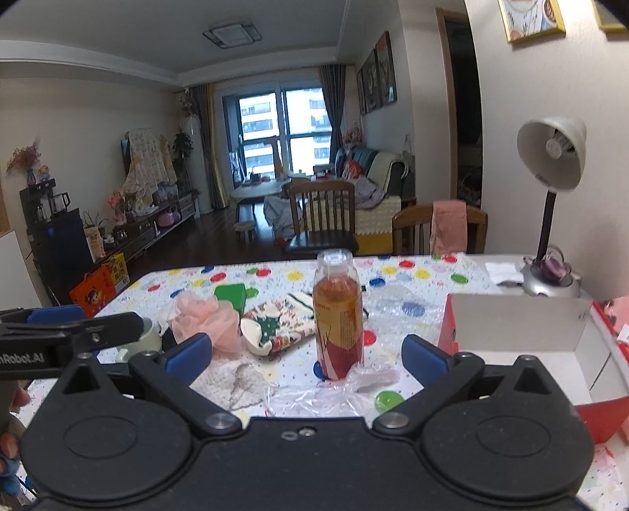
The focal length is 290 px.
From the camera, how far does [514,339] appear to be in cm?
37.0

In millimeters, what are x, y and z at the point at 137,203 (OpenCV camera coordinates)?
(-2119, -794, 3115)

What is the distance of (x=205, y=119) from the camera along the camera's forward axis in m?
4.248

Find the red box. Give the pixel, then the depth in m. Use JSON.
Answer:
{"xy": [511, 334], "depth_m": 0.369}

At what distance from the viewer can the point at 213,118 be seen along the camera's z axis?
4.287m

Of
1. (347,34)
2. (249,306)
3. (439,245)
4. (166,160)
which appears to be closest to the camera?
(249,306)

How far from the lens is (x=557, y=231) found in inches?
24.66

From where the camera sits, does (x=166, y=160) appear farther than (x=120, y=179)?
Yes

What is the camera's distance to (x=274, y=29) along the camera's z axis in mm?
2592

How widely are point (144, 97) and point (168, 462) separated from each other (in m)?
4.555

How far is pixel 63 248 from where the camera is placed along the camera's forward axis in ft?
5.678

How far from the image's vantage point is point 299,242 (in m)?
1.830

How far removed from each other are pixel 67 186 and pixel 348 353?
300.4 cm

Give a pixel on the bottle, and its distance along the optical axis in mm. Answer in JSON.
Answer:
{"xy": [339, 314], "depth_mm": 352}

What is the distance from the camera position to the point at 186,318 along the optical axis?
42.8 centimetres

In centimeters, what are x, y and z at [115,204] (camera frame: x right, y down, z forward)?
(-221.1, -72.0, 275.4)

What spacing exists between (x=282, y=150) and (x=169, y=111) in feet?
6.719

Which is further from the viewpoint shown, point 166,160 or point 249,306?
point 166,160

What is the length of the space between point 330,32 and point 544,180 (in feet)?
12.114
